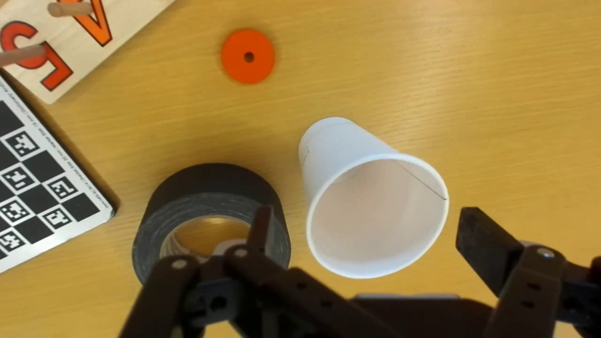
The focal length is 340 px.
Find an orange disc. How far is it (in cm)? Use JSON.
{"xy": [247, 52], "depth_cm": 24.0}
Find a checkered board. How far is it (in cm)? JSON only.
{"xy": [55, 205], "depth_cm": 26.6}
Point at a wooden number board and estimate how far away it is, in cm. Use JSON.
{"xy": [80, 39], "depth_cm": 21.7}
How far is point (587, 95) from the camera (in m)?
0.319
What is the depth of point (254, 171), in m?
0.295
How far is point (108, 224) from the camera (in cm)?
29.3
